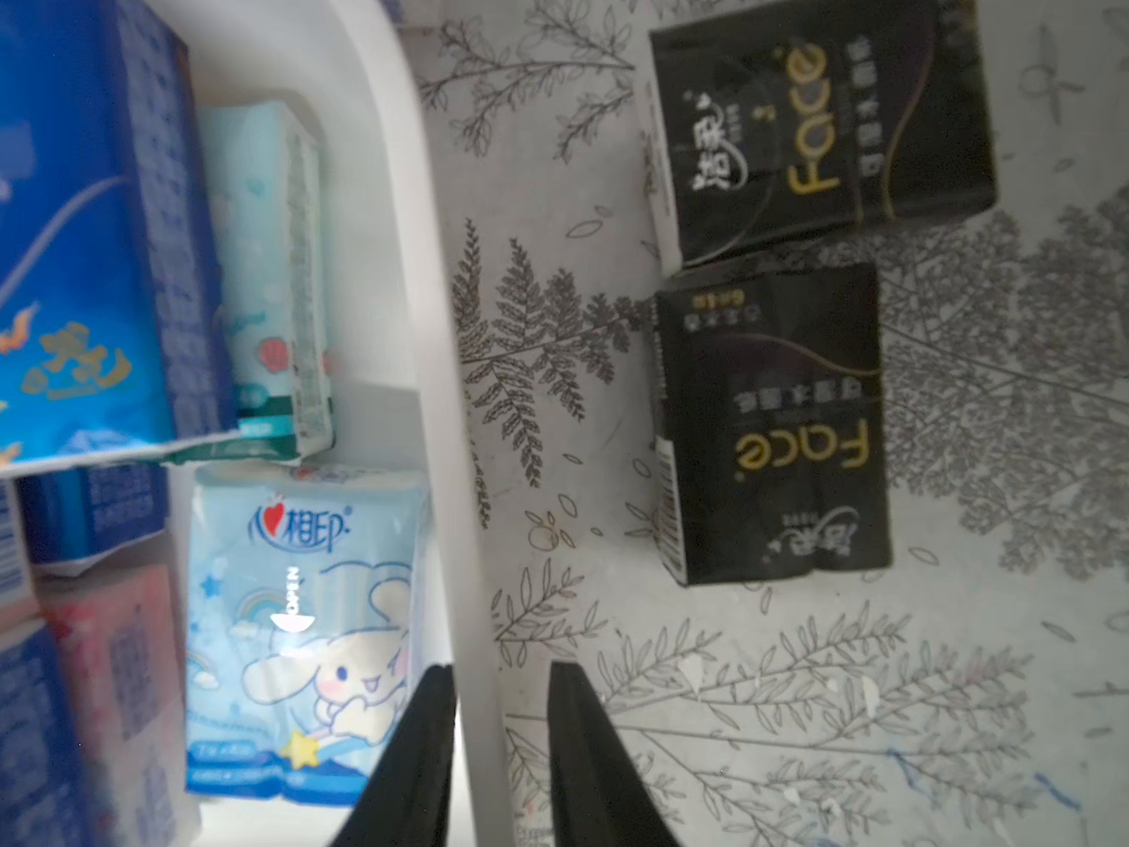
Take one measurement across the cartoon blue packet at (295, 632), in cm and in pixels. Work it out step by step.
Physical size ~ 5.1 cm
Edges: (188, 627), (416, 639)
Size in pixels = sqrt((416 - 188)**2 + (639 - 627)**2) = 228 px
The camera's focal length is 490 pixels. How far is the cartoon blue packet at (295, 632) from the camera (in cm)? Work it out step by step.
Distance from the camera = focal length * physical size / size in pixels = 490 * 5.1 / 228 = 11.0 cm
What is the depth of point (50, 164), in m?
0.076
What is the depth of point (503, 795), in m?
0.072
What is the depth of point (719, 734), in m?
0.133
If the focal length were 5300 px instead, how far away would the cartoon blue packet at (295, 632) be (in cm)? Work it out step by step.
Distance from the camera = focal length * physical size / size in pixels = 5300 * 5.1 / 228 = 118.6 cm
